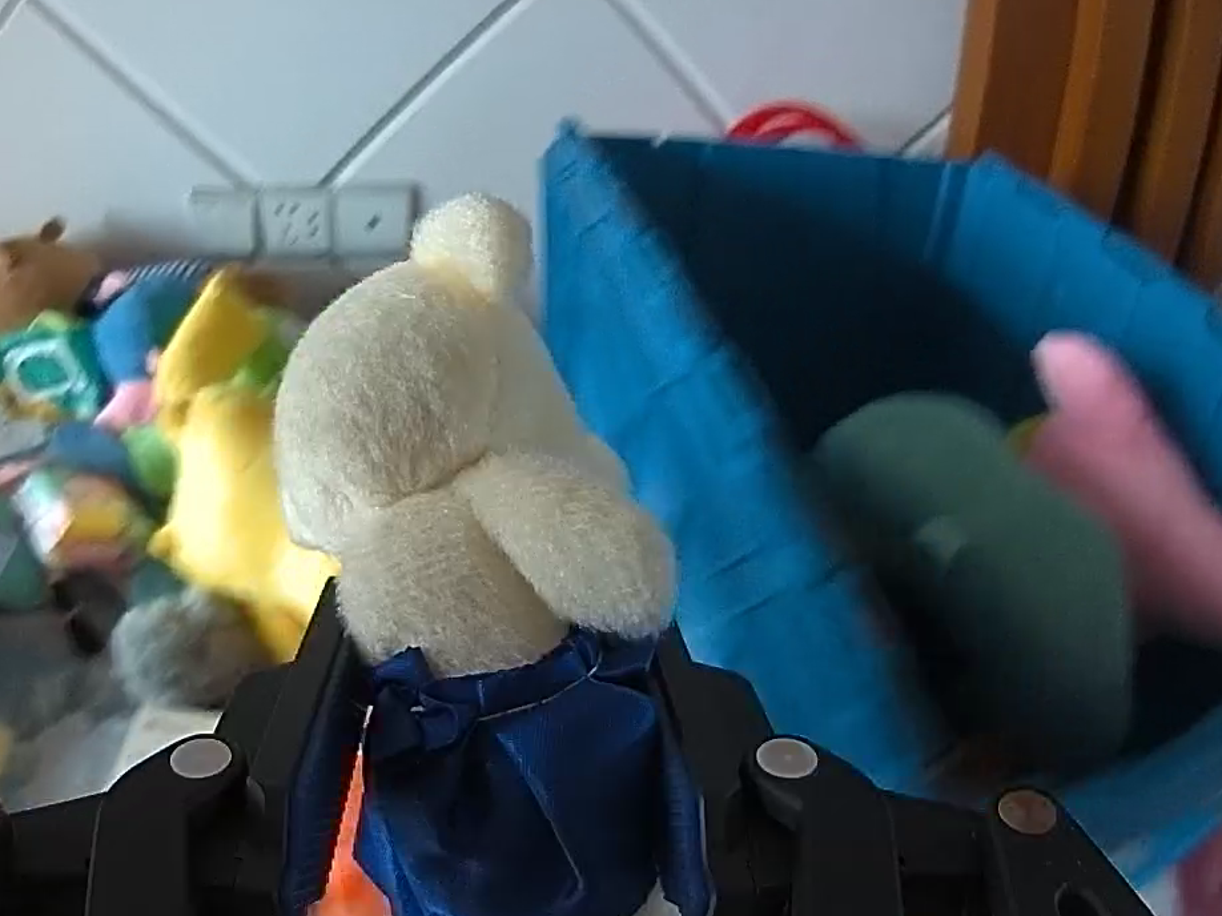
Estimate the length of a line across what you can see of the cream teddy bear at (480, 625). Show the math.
True size ≈ 3.8 cm
Edge pixels: (360, 651), (674, 584)
Apparent size = √((674 - 360)² + (651 - 584)²) = 321 px
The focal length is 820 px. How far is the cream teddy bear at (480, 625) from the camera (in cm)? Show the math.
Distance = focal length × true size / apparent size = 820 × 3.8 / 321 = 9.7 cm
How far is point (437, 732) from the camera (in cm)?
8.7
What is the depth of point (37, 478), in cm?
52.7
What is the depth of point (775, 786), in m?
0.069
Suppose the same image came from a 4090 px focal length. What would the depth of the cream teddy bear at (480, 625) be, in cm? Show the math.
Distance = focal length × true size / apparent size = 4090 × 3.8 / 321 = 48.4 cm
